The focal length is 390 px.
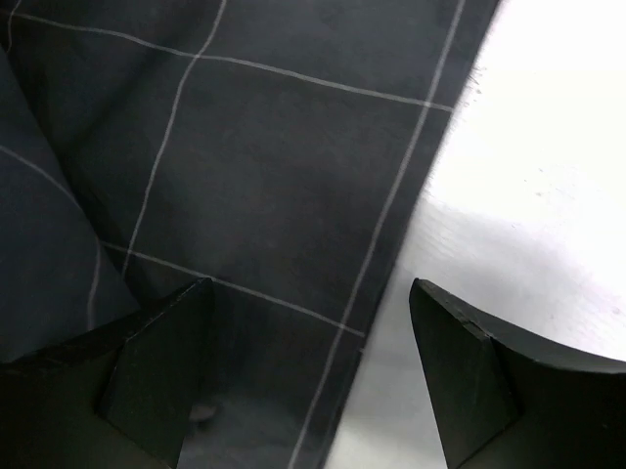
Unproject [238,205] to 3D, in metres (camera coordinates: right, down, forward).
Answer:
(-0.029, -0.011, 0.157)

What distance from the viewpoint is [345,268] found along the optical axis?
151 mm

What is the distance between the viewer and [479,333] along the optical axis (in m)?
0.088

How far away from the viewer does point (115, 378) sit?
0.251 feet

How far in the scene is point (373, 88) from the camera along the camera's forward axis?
0.149m

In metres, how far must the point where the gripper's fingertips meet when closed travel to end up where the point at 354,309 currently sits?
0.020

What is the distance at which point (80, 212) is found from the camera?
0.151 meters

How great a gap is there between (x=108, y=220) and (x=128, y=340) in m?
0.093

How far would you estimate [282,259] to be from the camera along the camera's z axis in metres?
0.155

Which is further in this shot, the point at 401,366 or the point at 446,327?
the point at 401,366

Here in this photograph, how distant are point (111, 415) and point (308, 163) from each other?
0.108m

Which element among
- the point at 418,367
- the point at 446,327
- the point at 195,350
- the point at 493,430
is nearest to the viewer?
the point at 493,430

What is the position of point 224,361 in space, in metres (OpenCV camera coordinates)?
(-0.035, 0.053, 0.159)

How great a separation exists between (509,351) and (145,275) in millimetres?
137

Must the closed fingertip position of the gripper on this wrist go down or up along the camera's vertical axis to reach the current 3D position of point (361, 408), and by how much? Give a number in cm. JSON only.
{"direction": "down", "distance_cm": 4.9}

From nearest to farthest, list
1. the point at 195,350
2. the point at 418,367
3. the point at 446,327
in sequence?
the point at 446,327 < the point at 195,350 < the point at 418,367

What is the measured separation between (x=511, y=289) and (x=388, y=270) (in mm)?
46

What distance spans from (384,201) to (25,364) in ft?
0.392

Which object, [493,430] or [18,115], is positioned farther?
[18,115]

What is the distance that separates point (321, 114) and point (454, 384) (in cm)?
10.6

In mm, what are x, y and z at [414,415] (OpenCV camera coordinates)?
(41, 71, 149)

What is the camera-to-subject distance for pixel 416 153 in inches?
5.79

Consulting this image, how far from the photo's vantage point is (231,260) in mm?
157

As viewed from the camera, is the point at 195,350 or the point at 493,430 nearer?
the point at 493,430

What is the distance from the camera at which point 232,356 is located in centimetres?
15.8

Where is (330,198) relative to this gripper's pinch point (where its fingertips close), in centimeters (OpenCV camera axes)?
(0.8, -3.4, 0.3)

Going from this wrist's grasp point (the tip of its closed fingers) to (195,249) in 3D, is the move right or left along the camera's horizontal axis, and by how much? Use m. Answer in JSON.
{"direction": "left", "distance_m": 0.047}
